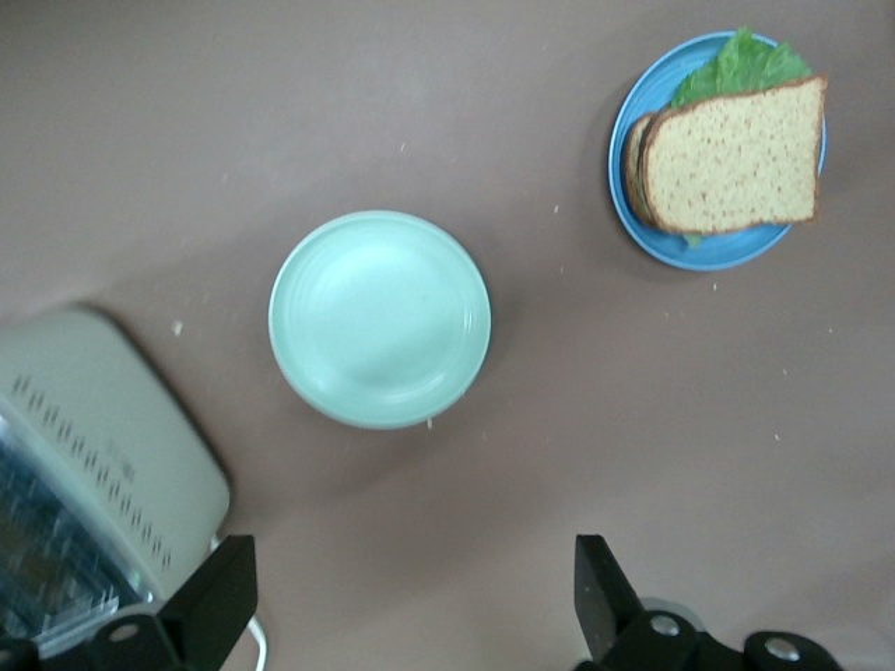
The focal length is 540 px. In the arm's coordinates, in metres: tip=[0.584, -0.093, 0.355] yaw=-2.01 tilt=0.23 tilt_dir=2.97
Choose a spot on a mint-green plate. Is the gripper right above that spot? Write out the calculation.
Mint-green plate: at (378, 318)
Spot straight below the gripper: (415, 292)
Offset right in the image ~ -0.036 m
Offset up in the image ~ -0.022 m
Image right, in the arm's axes = (cos(yaw), sin(yaw)) = (cos(-2.01), sin(-2.01)) = (-0.425, -0.905)
Image up, in the arm's axes = (-sin(yaw), cos(yaw)) = (0.905, -0.425)
Move = offset right * image right + offset up * image up = -0.036 * (-0.425, -0.905) + (-0.022) * (0.905, -0.425) = (-0.005, 0.042) m
Goal = tip + move = (0.584, -0.093) + (-0.005, 0.042) = (0.579, -0.051) m
Length of the move = sqrt((-0.005)**2 + 0.042**2) = 0.042 m
Lined up (within 0.02 m)? 0.042 >= 0.02, so no
